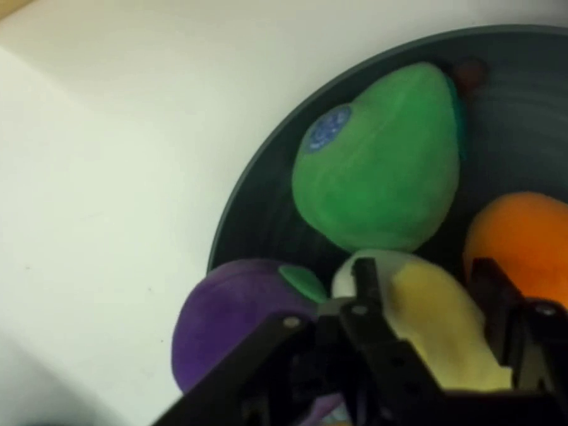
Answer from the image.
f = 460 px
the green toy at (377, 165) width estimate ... 6.2cm
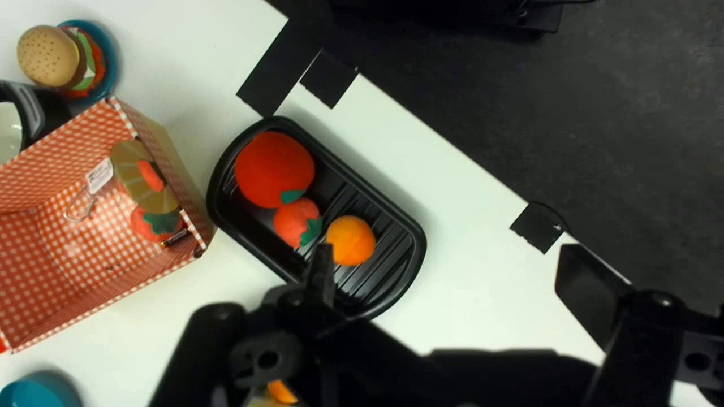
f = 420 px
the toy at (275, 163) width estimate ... 7.9cm
